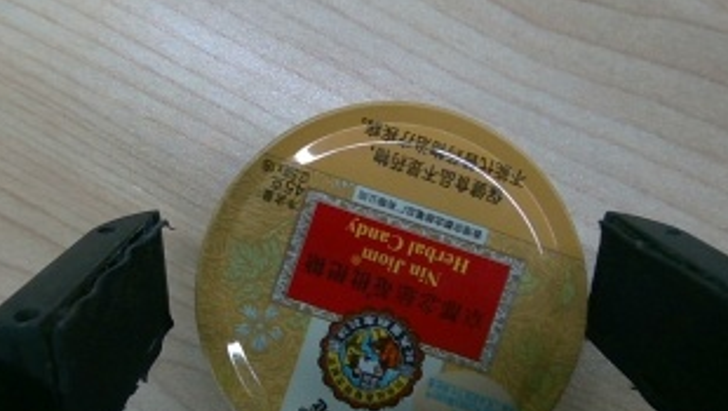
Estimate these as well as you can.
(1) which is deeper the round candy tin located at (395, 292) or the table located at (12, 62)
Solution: the table
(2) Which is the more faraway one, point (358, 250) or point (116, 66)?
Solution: point (116, 66)
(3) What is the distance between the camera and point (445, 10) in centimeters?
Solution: roughly 11.8 cm
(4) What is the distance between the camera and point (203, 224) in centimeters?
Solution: roughly 11.4 cm
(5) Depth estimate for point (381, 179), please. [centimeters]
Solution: roughly 8.1 cm
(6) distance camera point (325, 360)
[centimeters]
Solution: roughly 8.0 cm
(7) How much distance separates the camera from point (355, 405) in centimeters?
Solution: roughly 8.2 cm
